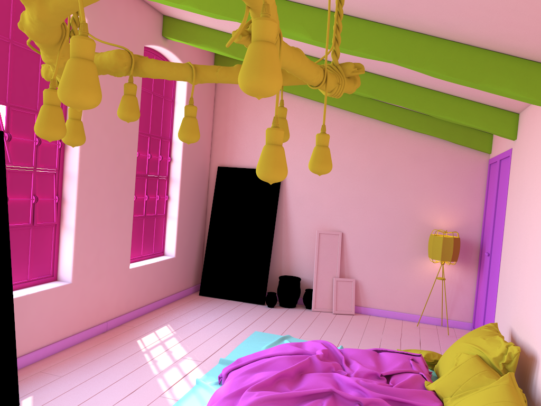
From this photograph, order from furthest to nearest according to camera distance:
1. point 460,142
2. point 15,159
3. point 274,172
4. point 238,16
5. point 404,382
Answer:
1. point 460,142
2. point 15,159
3. point 238,16
4. point 404,382
5. point 274,172

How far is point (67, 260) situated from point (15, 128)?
150 cm

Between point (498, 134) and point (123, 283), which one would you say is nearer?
point (498, 134)

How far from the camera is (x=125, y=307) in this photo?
6.13 meters

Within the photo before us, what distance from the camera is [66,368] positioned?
457cm

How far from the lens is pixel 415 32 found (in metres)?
3.70

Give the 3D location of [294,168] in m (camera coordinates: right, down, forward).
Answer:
(0.40, -0.67, 7.81)

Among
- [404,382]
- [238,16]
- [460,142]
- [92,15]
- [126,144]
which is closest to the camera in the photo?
[404,382]

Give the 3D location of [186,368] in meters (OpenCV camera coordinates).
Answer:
(-0.86, 1.64, 4.79)

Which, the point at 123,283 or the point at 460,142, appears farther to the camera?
the point at 460,142

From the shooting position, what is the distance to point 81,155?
506 centimetres

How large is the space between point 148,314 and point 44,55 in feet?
17.5

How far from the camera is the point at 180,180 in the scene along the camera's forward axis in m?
7.27

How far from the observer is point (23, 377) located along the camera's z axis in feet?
14.1

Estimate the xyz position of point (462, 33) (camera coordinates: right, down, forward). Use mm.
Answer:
(1394, -1272, 3400)

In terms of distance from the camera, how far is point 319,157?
6.36ft

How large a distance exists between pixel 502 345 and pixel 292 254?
4335mm

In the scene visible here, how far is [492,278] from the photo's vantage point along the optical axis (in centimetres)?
589

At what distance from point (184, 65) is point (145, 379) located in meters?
3.35

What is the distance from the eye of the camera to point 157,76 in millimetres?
2177

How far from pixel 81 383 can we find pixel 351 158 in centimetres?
504

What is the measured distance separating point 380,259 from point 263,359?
361cm

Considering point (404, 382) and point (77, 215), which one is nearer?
point (404, 382)
